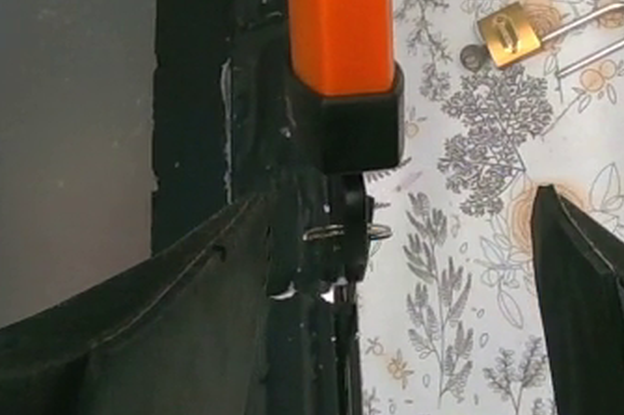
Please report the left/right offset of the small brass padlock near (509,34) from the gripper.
54 mm right
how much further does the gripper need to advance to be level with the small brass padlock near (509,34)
~205 mm
